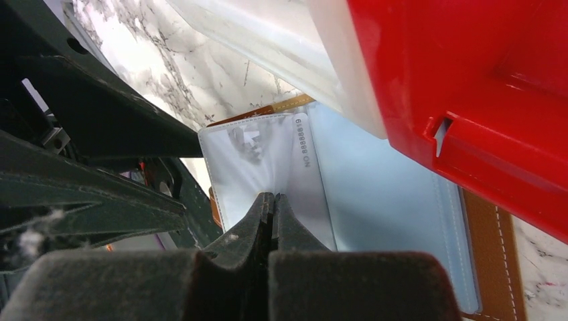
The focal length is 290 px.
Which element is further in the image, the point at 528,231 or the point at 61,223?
the point at 61,223

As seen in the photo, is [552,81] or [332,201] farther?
[332,201]

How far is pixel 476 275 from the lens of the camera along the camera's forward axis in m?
0.11

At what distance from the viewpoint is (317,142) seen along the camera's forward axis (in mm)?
146

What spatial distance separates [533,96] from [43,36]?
181 millimetres

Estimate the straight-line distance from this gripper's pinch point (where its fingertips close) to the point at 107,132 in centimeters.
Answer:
9.8

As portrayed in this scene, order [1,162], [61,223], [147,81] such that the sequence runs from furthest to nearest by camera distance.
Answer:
[147,81]
[61,223]
[1,162]

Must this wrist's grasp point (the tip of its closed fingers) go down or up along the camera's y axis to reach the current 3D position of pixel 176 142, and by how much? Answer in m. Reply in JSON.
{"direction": "up", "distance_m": 0.030}

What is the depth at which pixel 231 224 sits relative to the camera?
0.15m

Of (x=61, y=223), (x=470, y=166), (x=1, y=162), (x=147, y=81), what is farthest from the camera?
(x=147, y=81)

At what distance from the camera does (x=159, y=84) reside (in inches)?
10.85

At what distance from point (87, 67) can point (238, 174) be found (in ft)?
0.29

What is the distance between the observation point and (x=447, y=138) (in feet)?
0.21

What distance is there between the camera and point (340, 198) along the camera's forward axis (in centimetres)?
14.4

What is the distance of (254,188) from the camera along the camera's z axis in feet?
0.49

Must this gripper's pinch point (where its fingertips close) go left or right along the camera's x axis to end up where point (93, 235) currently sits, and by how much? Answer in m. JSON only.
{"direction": "left", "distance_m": 0.082}

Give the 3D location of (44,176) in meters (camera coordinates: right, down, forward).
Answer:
(-0.086, 0.005, 0.102)

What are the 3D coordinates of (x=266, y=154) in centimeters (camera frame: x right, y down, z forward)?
(-0.9, -0.4, 14.7)

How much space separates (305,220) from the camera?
5.91 inches

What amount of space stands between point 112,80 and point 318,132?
105mm

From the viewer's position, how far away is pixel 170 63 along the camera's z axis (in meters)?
0.25

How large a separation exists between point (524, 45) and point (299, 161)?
95 millimetres

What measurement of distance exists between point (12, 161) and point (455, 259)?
0.542ft

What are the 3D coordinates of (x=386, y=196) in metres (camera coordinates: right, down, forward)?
(0.044, 0.015, 0.127)

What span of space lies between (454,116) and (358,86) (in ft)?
0.07

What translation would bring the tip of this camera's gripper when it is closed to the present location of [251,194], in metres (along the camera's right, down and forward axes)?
(-0.012, -0.002, 0.001)

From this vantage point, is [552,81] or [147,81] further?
[147,81]
